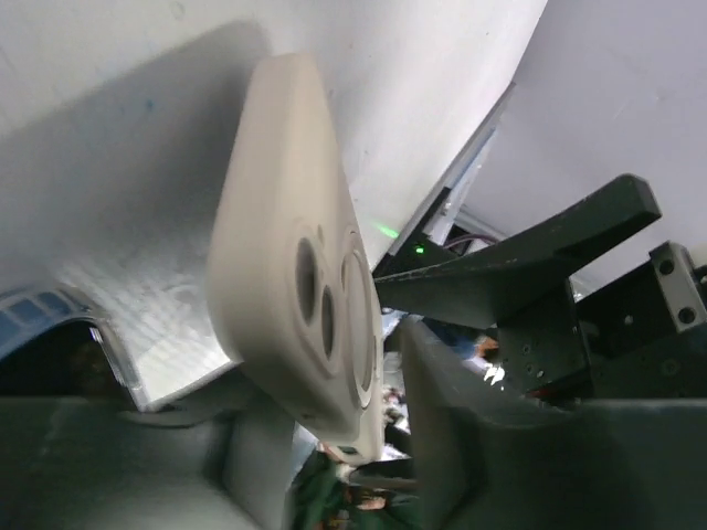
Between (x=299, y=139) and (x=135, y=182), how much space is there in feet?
0.129

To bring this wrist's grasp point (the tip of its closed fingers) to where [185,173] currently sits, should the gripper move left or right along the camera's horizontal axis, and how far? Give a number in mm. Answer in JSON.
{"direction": "left", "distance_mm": 40}

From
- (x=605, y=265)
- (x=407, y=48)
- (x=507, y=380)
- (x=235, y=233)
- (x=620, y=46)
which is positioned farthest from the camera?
(x=605, y=265)

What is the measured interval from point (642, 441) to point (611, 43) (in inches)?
24.52

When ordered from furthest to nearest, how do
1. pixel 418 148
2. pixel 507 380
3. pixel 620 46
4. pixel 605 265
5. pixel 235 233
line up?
pixel 605 265, pixel 620 46, pixel 418 148, pixel 507 380, pixel 235 233

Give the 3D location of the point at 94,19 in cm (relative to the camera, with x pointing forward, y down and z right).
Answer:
(6.6, -3.9, -4.1)

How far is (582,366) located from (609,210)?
65mm

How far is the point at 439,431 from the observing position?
97 millimetres

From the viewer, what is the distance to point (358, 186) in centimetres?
23.5

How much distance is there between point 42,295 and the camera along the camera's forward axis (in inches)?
3.23

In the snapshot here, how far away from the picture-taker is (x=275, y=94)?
81 millimetres

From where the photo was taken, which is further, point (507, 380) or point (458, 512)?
point (507, 380)

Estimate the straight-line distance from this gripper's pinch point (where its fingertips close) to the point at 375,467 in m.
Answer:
0.063

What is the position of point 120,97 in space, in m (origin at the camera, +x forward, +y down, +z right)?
(0.078, -0.032, -0.043)

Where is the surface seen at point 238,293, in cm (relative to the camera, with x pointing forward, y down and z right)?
(6.0, 0.3, -1.6)

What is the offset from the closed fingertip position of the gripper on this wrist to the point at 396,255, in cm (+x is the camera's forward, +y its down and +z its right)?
(32.8, -3.5, 4.5)

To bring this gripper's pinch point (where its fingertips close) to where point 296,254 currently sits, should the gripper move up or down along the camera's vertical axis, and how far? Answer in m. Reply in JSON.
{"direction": "up", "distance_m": 0.020}

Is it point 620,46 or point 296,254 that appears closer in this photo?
point 296,254

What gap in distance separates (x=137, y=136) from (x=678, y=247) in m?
0.186

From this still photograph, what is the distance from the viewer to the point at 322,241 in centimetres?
9.0

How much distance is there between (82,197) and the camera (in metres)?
0.082

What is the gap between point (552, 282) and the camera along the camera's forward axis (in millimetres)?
194

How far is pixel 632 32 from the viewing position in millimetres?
490

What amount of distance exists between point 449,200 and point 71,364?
551 millimetres

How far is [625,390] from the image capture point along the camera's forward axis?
161 mm

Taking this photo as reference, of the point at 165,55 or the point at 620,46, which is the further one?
the point at 620,46
